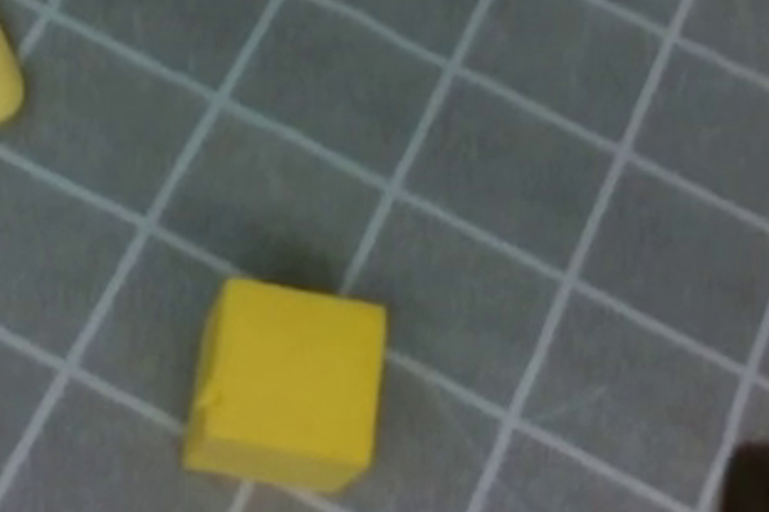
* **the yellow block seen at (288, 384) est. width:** 3.9 cm.
